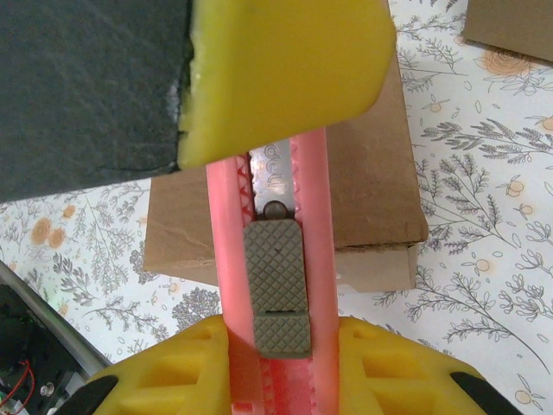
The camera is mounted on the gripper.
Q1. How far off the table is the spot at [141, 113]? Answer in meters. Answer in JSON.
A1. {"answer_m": 0.273}

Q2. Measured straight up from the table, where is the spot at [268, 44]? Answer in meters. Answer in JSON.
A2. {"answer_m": 0.269}

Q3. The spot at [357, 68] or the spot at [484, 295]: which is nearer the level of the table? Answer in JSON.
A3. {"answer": "spot at [484, 295]"}

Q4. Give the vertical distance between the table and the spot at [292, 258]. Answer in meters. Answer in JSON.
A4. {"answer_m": 0.230}

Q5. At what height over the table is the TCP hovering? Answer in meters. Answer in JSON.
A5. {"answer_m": 0.206}

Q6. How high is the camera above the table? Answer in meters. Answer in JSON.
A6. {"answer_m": 0.299}

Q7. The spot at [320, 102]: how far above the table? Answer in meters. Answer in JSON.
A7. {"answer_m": 0.256}

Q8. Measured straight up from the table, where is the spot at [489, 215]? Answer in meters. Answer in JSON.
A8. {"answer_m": 0.000}

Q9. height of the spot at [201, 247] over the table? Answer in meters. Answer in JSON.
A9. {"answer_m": 0.166}

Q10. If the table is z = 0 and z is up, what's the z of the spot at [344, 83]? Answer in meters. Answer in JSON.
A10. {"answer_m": 0.254}

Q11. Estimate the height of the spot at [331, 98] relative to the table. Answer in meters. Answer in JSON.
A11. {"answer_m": 0.255}

